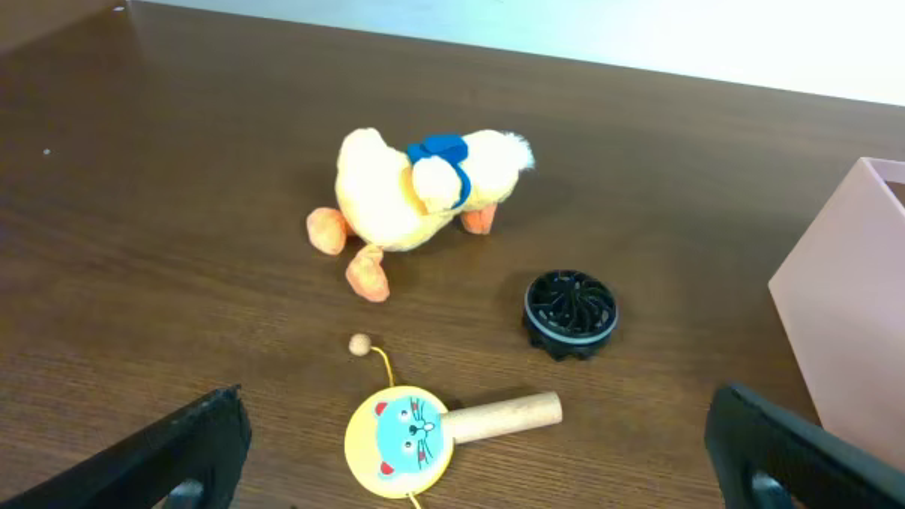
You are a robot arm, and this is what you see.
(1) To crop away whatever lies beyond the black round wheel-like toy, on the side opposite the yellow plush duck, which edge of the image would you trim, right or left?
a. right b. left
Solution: a.
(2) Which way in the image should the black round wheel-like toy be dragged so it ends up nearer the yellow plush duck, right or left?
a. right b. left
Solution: b.
